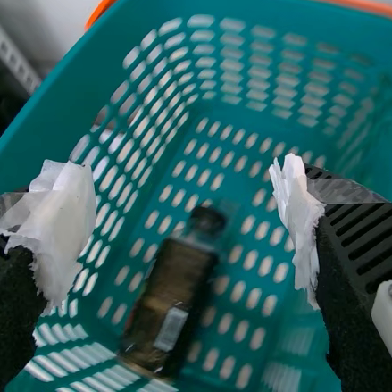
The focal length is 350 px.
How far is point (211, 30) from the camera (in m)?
0.35
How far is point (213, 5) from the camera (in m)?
0.32
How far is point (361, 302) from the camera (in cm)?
7.3
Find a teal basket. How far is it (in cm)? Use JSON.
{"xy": [284, 13], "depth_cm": 30.4}
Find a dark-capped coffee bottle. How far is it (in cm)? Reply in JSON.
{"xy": [173, 294], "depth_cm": 31.7}
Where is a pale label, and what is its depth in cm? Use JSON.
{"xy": [172, 328], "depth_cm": 30.6}
